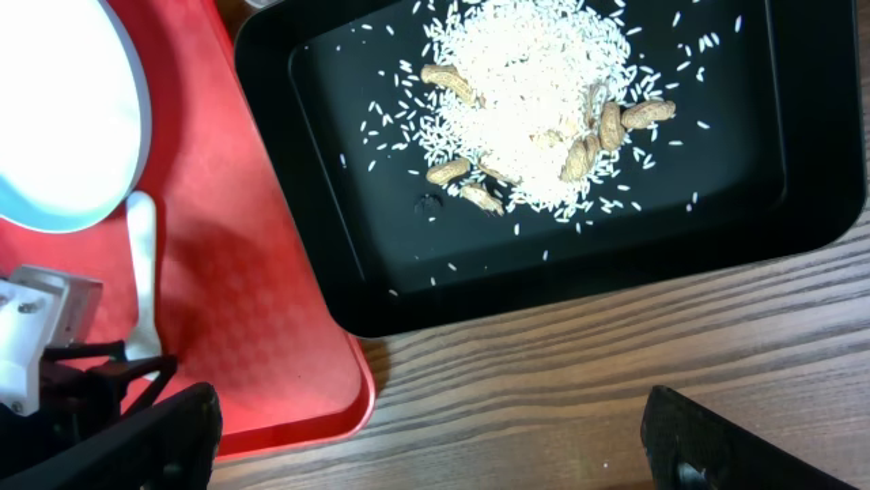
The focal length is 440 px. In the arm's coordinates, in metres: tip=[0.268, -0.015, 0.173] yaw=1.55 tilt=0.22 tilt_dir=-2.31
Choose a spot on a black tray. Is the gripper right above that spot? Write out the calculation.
Black tray: at (771, 168)
Where the gripper would land: (481, 219)
Gap right in the picture ≈ 0.150 m
Gap up in the picture ≈ 0.035 m
Picture right, in the arm's axes = (cos(yaw), sin(yaw)) = (cos(1.55), sin(1.55)) = (0.021, 1.000)
Picture up, in the arm's axes = (-sin(yaw), cos(yaw)) = (-1.000, 0.021)
Move = gap right * picture right + gap up * picture up = 0.150 * (0.021, 1.000) + 0.035 * (-1.000, 0.021) = (-0.032, 0.151) m
Target = tip + move = (0.268, -0.015) + (-0.032, 0.151) = (0.236, 0.136) m
Length of the move = sqrt((-0.032)^2 + 0.151^2) = 0.154 m
Lined up (within 0.02 m)? 0.154 >= 0.02, so no
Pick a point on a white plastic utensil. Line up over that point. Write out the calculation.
White plastic utensil: at (143, 340)
Where the gripper would land: (481, 219)
Gap right in the picture ≈ -0.257 m
Gap up in the picture ≈ -0.109 m
Picture right, in the arm's axes = (cos(yaw), sin(yaw)) = (cos(1.55), sin(1.55)) = (0.021, 1.000)
Picture up, in the arm's axes = (-sin(yaw), cos(yaw)) = (-1.000, 0.021)
Move = gap right * picture right + gap up * picture up = -0.257 * (0.021, 1.000) + (-0.109) * (-1.000, 0.021) = (0.104, -0.259) m
Target = tip + move = (0.268, -0.015) + (0.104, -0.259) = (0.372, -0.274) m
Length of the move = sqrt(0.104^2 + (-0.259)^2) = 0.279 m
Lined up before the move (within 0.02 m)? 0.279 >= 0.02, so no
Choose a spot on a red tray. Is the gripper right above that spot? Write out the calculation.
Red tray: at (252, 334)
Where the gripper would land: (481, 219)
Gap right in the picture ≈ -0.164 m
Gap up in the picture ≈ -0.095 m
Picture right, in the arm's axes = (cos(yaw), sin(yaw)) = (cos(1.55), sin(1.55)) = (0.021, 1.000)
Picture up, in the arm's axes = (-sin(yaw), cos(yaw)) = (-1.000, 0.021)
Move = gap right * picture right + gap up * picture up = -0.164 * (0.021, 1.000) + (-0.095) * (-1.000, 0.021) = (0.092, -0.166) m
Target = tip + move = (0.268, -0.015) + (0.092, -0.166) = (0.360, -0.181) m
Length of the move = sqrt(0.092^2 + (-0.166)^2) = 0.190 m
Lined up (within 0.02 m)? 0.190 >= 0.02, so no
